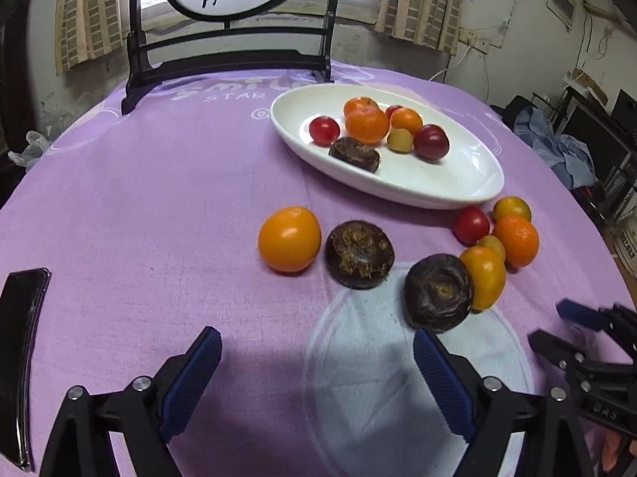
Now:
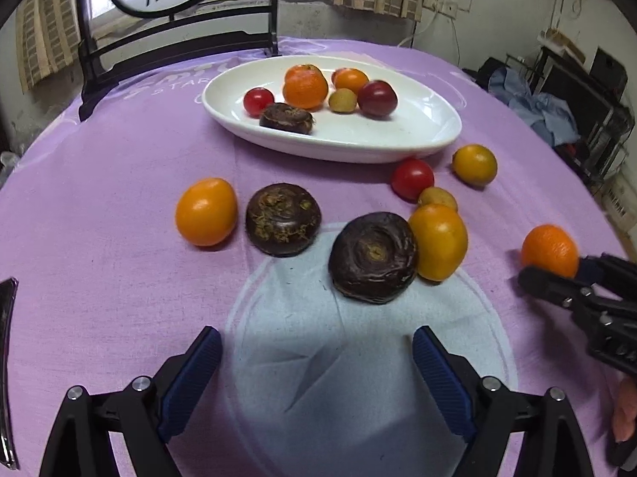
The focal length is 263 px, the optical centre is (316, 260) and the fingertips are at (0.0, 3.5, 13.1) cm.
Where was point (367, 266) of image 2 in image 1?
[440, 304]
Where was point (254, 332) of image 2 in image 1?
[334, 357]
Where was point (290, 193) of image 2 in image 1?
[370, 232]
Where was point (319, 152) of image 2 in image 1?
[386, 193]
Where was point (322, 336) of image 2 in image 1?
[394, 363]
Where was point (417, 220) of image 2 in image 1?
[466, 258]
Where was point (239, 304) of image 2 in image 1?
[319, 331]
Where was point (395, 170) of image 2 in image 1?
[458, 218]
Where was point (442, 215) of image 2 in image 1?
[487, 256]
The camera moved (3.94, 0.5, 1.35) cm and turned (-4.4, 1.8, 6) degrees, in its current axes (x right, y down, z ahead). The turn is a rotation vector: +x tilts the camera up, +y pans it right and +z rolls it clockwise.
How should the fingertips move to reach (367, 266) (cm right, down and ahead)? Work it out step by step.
Same point in image 1: (440, 304)
Lens distortion: too large to triangulate
Depth by eye ≈ 11.5 cm
Right of the camera = (x − centre x) × depth ÷ focal length = (367 − 316) × 11.5 ÷ 263 = 2.2 cm
Down from the camera = (y − centre y) × depth ÷ focal length = (266 − 260) × 11.5 ÷ 263 = 0.3 cm
From the fingertips = (right, down, depth) − fingertips = (2.2, 0.3, 11.5) − (0.0, 3.5, 13.1) = (2.2, -3.2, -1.6) cm
If I closed now, would that point be between the fingertips? no
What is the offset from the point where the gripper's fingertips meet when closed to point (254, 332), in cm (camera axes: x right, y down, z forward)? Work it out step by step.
Same point in image 1: (334, 357)
Lens distortion: small
Corrected for the turn = (334, 357) rotated by (4.4, -1.8, -6) degrees = (334, 333)
Parallax in x = 334 − 254 = 80 px
Pixels from centre = 334 − 316 = 18 px
Depth = (focal length × move right − pixels from centre × move ahead) ÷ parallax = (263 × 3.94 − 18 × 1.35) ÷ 80 = (1036.22 − 24.3) ÷ 80 = 1011.92 ÷ 80 = 12.6 cm
Right of the camera ≈ -3.1 cm
Down from the camera ≈ 3.6 cm
From the fingertips = (right, down, depth) − fingertips = (-3.1, 3.6, 12.6) − (0.0, 3.5, 13.1) = (-3.1, 0.1, -0.5) cm
If I closed now, would that point be between the fingertips? maybe
